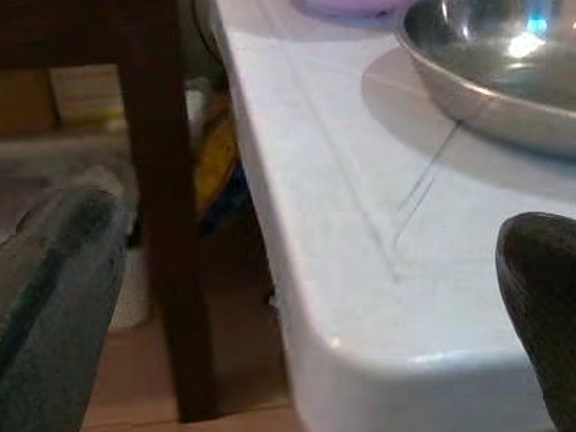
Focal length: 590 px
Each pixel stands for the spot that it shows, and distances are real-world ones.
[request] So how far is the point at 349,54 from the point at 244,128? A rough figure will do.
[reply] That's roughly 8 cm.
[request] How much is the distance from the point at 471,48 to the point at 399,5? A rough figure will do.
[reply] Around 6 cm.
[request] I'm trying to figure out how much farther back the point at 349,54 is than the point at 451,389. Any idea? A rough figure will do.
[reply] Just about 15 cm.
[request] Give me the range from the camera to the point at 244,128. A rough figure will do.
[reply] I'd say 28 cm.
[request] From the camera, how far is the point at 386,128? A rough figure will do.
[reply] Roughly 25 cm.
[request] Hey, which is nearer the camera, the point at 327,340 or the point at 471,48?
[reply] That's the point at 327,340.
[request] What's the camera's distance to the point at 399,5? A rough figure will do.
[reply] Maybe 35 cm.
[request] Distance of the point at 451,389 relative to the point at 327,340? A rough figure will do.
[reply] Approximately 4 cm.
